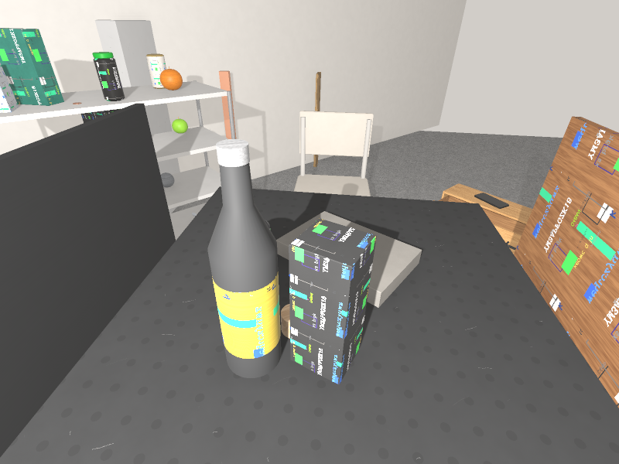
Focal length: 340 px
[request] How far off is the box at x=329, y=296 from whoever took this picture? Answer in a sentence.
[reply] The estimated depth of the box at x=329, y=296 from the camera is 36.9 centimetres.
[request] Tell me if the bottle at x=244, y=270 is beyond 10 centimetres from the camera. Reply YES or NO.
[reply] YES
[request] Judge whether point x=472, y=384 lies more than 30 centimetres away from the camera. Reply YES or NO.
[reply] YES
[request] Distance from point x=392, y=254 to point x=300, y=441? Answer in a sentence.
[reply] The segment joining point x=300, y=441 and point x=392, y=254 has a length of 35.5 centimetres.
